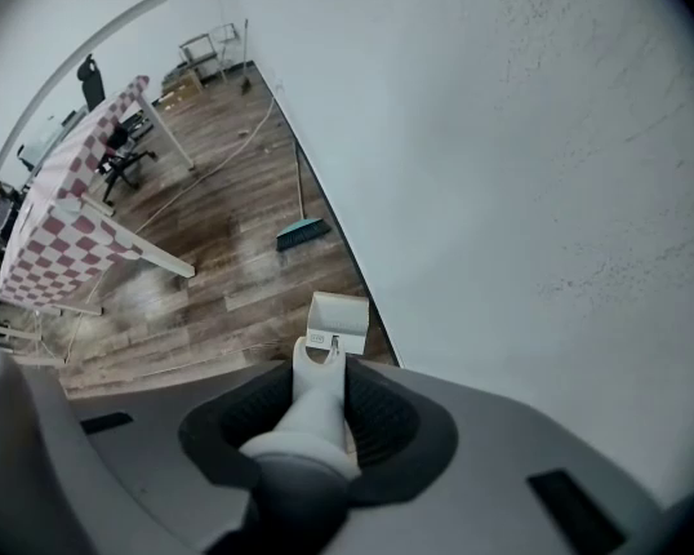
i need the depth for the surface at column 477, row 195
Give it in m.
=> 0.204m
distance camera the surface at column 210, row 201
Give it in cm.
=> 96.9cm
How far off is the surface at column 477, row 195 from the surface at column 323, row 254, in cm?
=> 76.4cm
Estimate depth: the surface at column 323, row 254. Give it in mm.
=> 918mm
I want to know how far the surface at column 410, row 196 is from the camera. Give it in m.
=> 0.333m
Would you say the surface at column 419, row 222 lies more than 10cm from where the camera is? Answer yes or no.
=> yes
